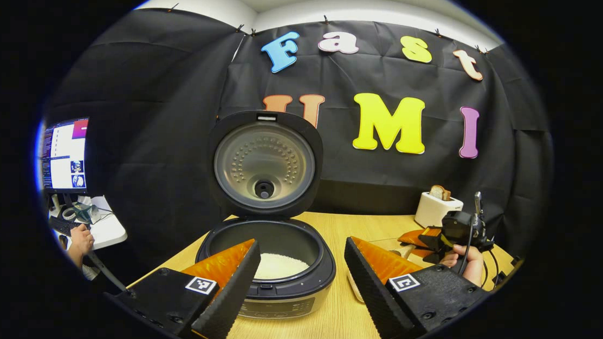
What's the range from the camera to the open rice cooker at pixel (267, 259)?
approximately 30 cm
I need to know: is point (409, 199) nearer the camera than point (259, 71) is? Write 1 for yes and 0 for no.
1
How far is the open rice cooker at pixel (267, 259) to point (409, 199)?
approximately 69 cm
